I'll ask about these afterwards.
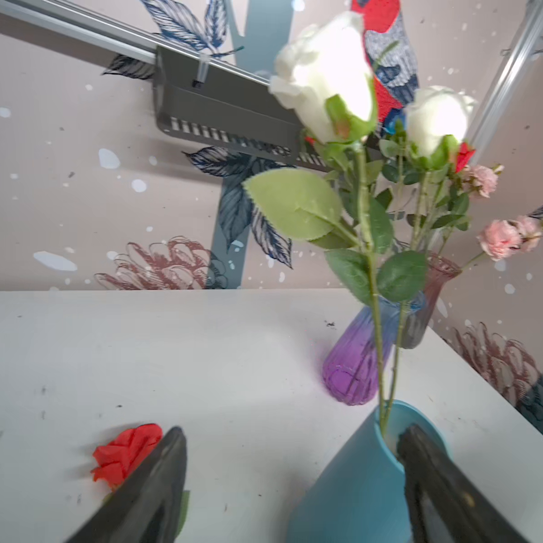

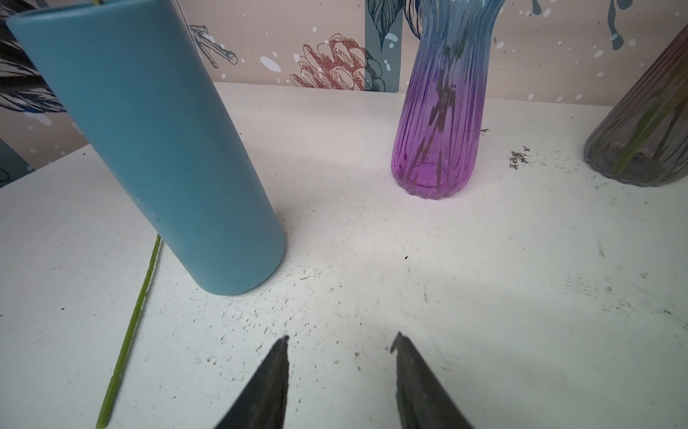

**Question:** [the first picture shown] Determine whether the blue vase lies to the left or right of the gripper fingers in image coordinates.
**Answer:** Right.

